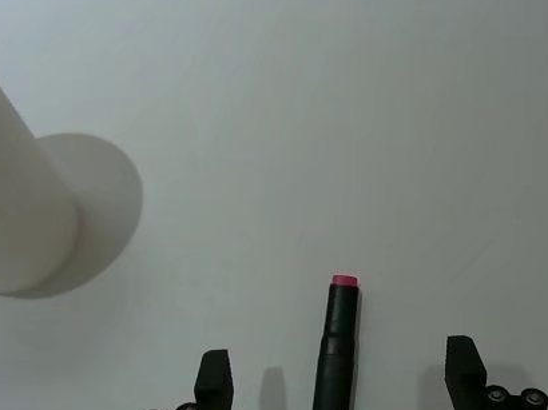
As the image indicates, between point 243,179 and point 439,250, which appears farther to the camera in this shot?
point 243,179

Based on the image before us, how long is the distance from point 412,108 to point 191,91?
0.14 m

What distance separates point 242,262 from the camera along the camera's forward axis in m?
0.28

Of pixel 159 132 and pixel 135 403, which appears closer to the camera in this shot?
pixel 135 403

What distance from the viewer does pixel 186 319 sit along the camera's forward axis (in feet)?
0.88

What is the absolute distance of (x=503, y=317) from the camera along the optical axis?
0.26 metres

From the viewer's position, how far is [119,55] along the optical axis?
1.132ft

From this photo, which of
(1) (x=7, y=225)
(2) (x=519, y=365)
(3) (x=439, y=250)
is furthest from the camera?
(3) (x=439, y=250)

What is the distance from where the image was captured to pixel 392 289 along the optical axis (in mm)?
267

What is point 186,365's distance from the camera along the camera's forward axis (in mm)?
259

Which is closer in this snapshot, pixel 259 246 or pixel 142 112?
pixel 259 246

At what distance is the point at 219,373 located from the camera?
159mm

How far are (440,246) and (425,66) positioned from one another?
0.12 metres

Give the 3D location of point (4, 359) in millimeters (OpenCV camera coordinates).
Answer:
(-130, 75, 267)

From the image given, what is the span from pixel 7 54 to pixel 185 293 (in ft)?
0.68

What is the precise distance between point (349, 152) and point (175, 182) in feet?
0.33

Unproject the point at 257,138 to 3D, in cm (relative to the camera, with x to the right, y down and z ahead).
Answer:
(-0.9, -3.9, 31.1)

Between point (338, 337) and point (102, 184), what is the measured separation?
157mm

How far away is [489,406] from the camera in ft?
0.44

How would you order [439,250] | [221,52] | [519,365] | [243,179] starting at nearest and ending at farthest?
[519,365] → [439,250] → [243,179] → [221,52]

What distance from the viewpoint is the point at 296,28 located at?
344 millimetres

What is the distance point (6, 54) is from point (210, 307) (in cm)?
22.2

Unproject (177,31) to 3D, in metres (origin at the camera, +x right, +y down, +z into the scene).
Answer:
(-0.062, -0.113, 0.349)
